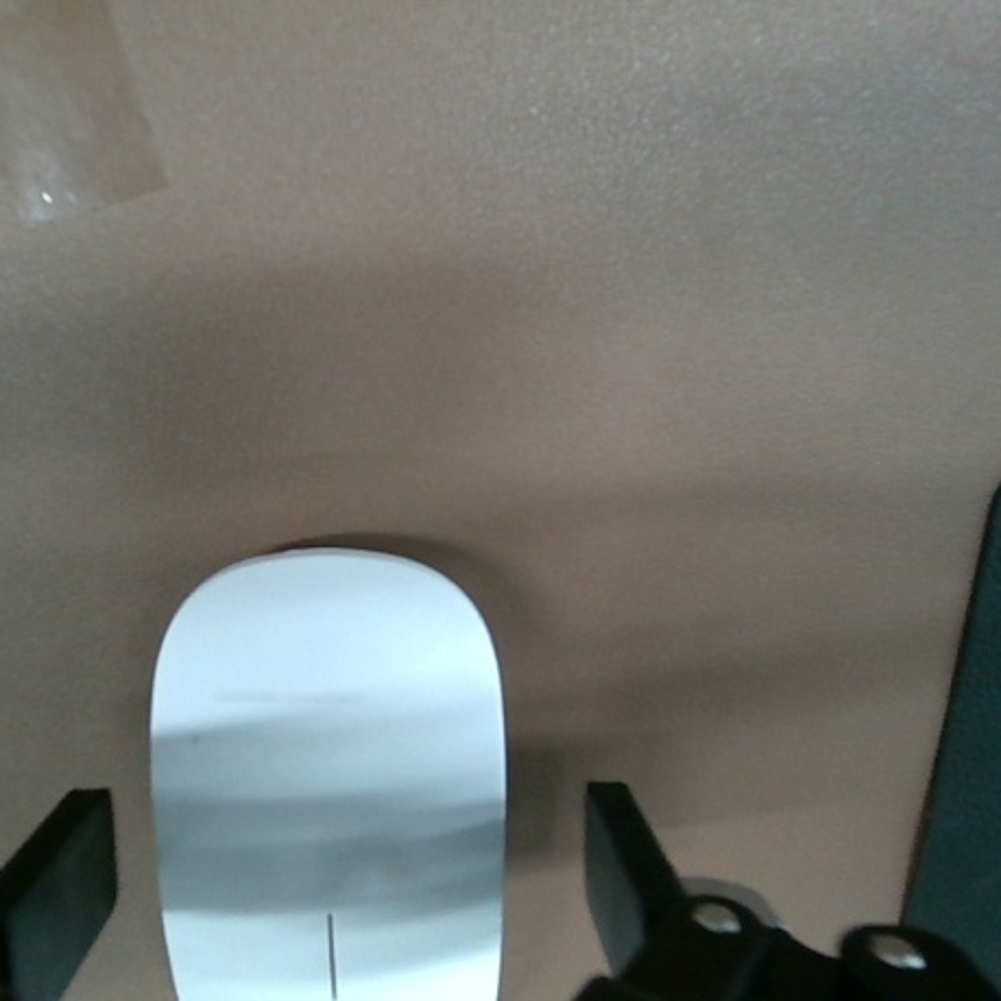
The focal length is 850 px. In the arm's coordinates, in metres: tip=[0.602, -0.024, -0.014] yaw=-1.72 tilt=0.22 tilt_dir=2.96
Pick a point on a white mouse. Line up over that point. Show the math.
White mouse: at (330, 784)
Going straight down, the gripper lands at: (352, 806)
Error right in the picture ≈ -0.002 m
Error up in the picture ≈ 0.019 m
Picture right, in the arm's axes = (cos(yaw), sin(yaw)) = (cos(-1.72), sin(-1.72)) = (-0.149, -0.989)
Picture up, in the arm's axes = (-sin(yaw), cos(yaw)) = (0.989, -0.149)
Move = error right × picture right + error up × picture up = -0.002 × (-0.149, -0.989) + 0.019 × (0.989, -0.149) = (0.019, -0.001) m
Target = tip + move = (0.602, -0.024) + (0.019, -0.001) = (0.621, -0.025) m
Distance to move = √(0.019² + (-0.001)²) = 0.019 m
Lined up before moving (within 0.02 m)? 0.019 < 0.02, so yes
